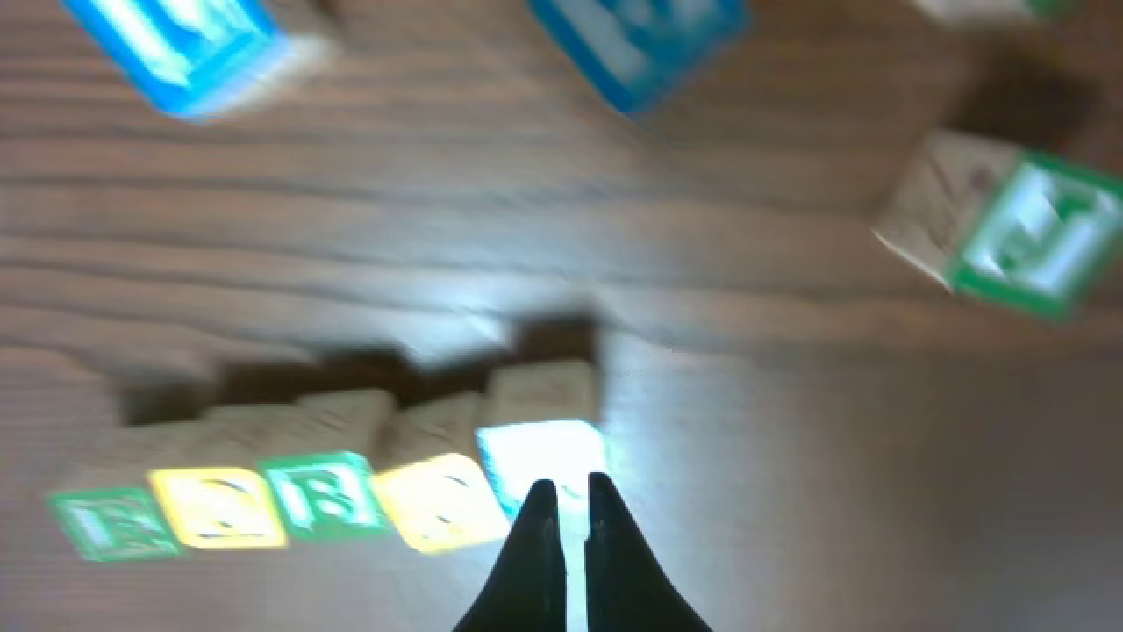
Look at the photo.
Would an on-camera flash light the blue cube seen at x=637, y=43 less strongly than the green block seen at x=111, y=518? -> no
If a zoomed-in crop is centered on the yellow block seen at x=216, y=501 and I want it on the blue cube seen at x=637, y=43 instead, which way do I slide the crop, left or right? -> right
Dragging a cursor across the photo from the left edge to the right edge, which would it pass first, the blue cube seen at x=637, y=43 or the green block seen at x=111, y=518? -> the green block
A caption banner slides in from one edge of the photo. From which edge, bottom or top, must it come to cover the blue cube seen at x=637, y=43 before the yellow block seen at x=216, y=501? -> top
